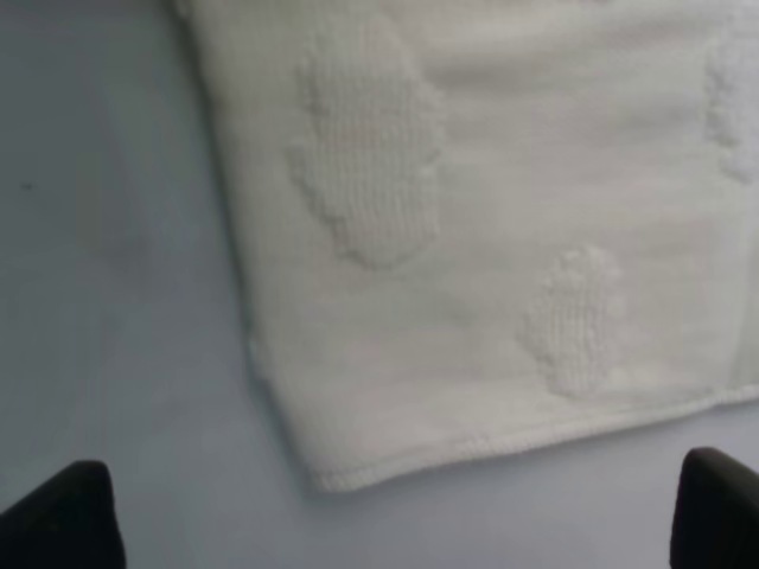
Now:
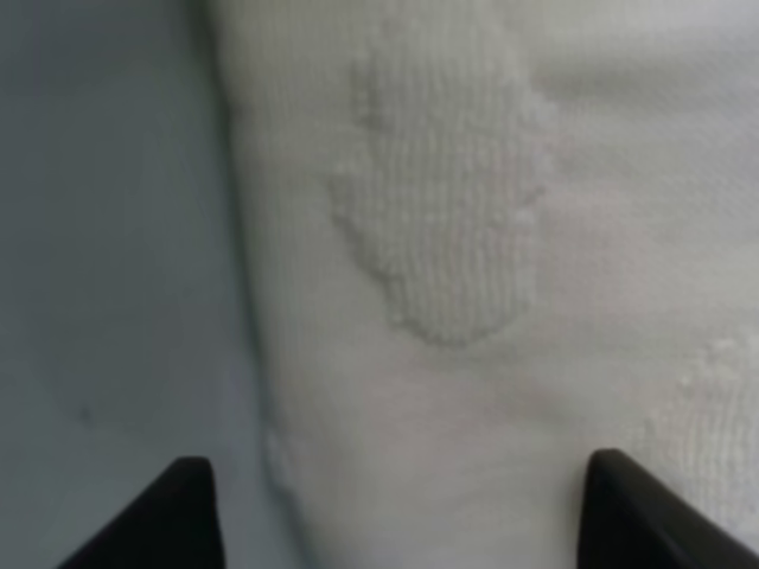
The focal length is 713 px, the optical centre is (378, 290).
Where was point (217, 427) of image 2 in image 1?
[211, 314]
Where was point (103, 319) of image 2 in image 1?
[123, 235]
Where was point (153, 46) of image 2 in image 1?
[157, 31]
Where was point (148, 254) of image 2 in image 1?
[156, 185]
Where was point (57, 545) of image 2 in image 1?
[90, 411]
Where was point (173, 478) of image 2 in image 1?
on the gripper
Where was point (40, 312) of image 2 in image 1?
[75, 231]
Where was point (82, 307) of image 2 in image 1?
[107, 226]
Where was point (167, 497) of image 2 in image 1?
on the gripper
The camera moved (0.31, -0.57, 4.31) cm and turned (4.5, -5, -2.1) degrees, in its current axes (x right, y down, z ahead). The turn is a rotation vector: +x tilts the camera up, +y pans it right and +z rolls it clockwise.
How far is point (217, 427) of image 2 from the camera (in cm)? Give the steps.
In image 1: (211, 314)
Lens distortion: small
Without the rotation = (211, 314) rotated by (-4.5, 5, 2.1) degrees = (273, 365)
Disparity in y = 365 - 427 = -62 px
Pixels from centre = 365 - 290 = 75 px
Depth = (focal length * move down - pixels from centre * move ahead) / disparity = (713 * (-0.57) - 75 * 4.31) / (-62) = (-406.41 - 323.25) / (-62) = -729.66 / (-62) = 11.8 cm
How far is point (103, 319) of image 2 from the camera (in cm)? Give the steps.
In image 1: (123, 235)
Lens distortion: small
Without the rotation = (123, 235) rotated by (-4.5, 5, 2.1) degrees = (193, 284)
Disparity in x = 193 - 103 = 90 px
Pixels from centre = 193 - 378 = -185 px
Depth = (focal length * move right - pixels from centre * move ahead) / disparity = (713 * 0.31 - (-185) * 4.31) / 90 = (221.03 - (-797.35)) / 90 = 1018.38 / 90 = 11.3 cm
